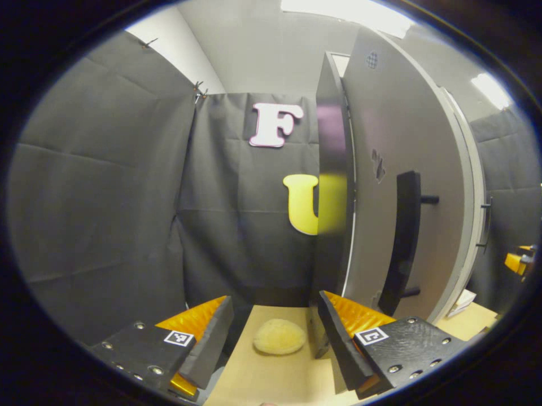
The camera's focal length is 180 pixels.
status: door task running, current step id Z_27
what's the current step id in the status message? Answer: the current step id is Z_27.
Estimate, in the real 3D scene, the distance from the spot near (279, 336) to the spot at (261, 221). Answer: 56.3cm
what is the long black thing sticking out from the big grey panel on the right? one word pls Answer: handle
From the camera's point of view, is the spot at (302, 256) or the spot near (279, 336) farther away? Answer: The spot at (302, 256)
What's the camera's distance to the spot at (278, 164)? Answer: 87.5cm
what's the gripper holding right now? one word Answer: nothing
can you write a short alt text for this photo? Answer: a fisheye view of an open gripper facing a grey door, with black fabric and big letters behind it.
